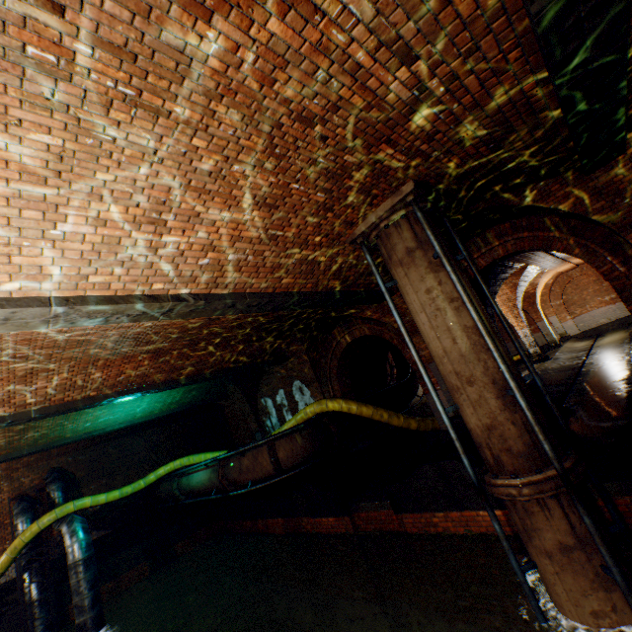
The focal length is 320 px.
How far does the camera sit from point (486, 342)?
421cm

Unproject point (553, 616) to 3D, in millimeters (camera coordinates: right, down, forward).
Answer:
(4248, 5379, 5652)

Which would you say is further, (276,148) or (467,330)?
(467,330)

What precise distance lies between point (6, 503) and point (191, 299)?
49.5ft

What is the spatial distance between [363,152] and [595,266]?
613 centimetres

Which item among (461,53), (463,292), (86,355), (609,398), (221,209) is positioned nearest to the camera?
(461,53)

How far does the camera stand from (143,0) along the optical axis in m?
1.82

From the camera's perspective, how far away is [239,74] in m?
2.40

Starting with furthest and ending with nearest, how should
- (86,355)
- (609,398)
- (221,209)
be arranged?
(609,398) > (86,355) > (221,209)

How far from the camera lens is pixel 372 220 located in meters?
5.13

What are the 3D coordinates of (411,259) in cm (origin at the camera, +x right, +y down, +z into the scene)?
(149, -89, 495)

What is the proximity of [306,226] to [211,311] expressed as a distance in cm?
204

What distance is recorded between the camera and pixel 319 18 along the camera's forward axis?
2.16m

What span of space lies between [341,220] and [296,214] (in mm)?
889

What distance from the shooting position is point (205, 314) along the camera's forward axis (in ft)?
16.9

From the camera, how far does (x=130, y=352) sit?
6.71m

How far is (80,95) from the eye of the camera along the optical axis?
7.11 feet

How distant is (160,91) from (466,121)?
127 inches

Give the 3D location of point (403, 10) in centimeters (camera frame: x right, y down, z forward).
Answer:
(62, -216, 224)

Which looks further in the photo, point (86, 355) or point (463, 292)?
point (86, 355)

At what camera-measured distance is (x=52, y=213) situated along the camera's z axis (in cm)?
283

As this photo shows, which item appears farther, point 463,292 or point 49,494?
point 49,494

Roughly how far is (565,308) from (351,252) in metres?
24.4
